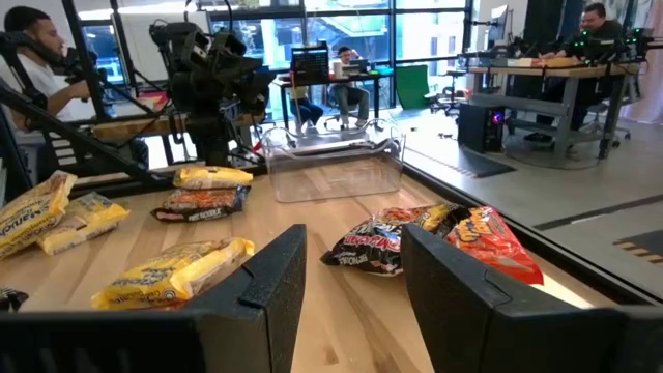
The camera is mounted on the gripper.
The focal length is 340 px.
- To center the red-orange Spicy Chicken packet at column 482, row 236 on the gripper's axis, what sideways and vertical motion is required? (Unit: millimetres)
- 158 millimetres to the right and 126 millimetres down.
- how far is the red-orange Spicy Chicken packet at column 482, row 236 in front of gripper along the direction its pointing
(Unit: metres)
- Approx. 0.232 metres.
